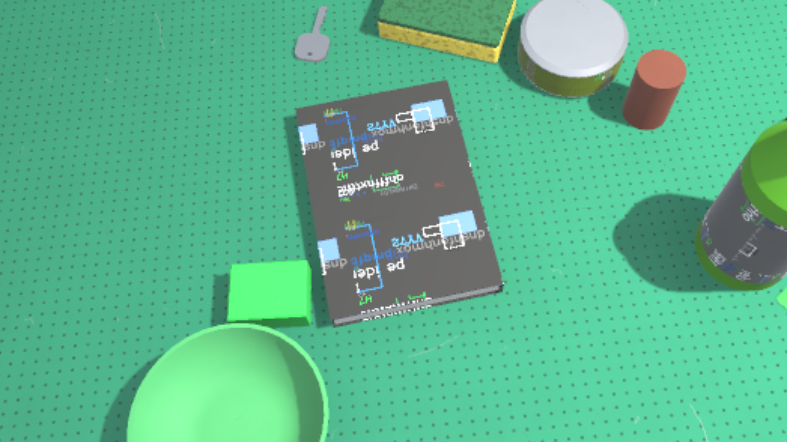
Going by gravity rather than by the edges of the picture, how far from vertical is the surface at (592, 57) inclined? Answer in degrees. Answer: around 90 deg
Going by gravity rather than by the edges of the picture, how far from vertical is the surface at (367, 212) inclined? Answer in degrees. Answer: around 90 deg
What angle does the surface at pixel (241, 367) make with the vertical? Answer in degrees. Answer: around 55 deg
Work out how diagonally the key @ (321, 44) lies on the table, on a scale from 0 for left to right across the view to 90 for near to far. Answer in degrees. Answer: around 79 deg
